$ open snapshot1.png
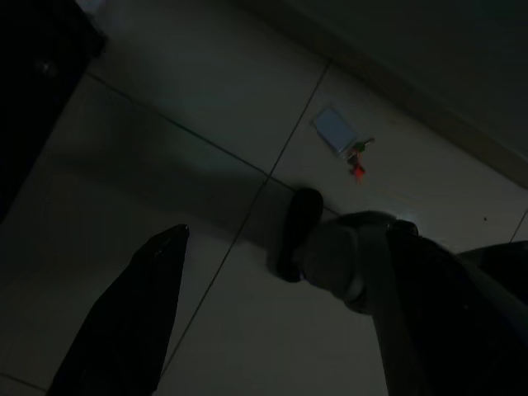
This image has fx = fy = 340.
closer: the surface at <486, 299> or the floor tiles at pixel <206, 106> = the surface at <486, 299>
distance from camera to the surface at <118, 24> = 567mm
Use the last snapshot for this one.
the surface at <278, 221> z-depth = 641mm
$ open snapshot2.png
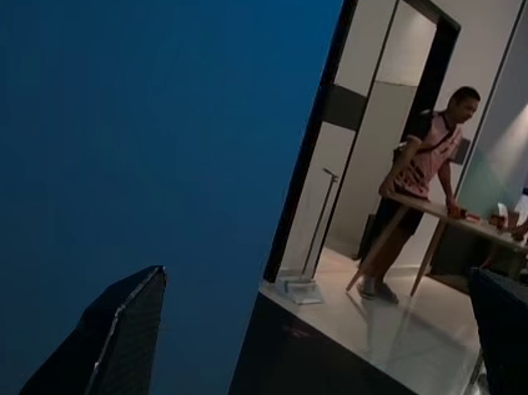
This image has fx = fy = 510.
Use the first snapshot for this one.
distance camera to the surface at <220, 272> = 631mm
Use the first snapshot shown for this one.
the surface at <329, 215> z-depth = 656mm
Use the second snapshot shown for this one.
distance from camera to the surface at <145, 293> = 96mm
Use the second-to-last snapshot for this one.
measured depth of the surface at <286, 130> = 627mm
